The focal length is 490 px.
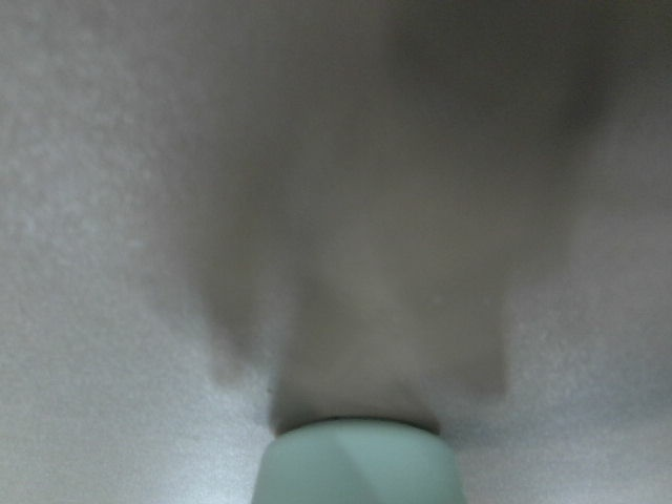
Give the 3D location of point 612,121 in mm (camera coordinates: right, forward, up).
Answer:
(31, 55, 15)

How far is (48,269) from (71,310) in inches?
0.52

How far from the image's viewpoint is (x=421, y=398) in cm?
12.3

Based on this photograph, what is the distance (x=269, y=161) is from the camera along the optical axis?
0.198 ft

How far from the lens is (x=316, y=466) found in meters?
0.125

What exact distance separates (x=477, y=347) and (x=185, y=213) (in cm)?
6.4

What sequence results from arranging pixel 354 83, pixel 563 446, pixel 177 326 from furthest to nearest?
pixel 563 446
pixel 177 326
pixel 354 83

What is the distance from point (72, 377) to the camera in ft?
0.376

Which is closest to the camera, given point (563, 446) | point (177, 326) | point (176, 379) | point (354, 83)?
point (354, 83)

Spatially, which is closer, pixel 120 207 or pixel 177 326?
pixel 120 207

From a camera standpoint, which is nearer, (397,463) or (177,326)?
(177,326)

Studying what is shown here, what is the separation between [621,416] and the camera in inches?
5.17

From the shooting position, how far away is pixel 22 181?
2.50 inches

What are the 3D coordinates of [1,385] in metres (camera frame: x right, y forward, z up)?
(-0.082, 0.119, -0.032)

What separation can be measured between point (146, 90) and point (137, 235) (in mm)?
26

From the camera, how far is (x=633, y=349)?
100 millimetres

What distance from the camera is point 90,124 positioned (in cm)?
5.6

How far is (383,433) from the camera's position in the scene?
130 millimetres

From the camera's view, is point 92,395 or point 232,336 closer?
point 232,336

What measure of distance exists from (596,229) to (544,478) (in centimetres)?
15.3

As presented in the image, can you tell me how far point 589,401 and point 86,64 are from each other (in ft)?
0.422

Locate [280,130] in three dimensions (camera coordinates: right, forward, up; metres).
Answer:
(-0.006, 0.057, 0.014)

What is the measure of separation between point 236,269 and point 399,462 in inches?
3.02
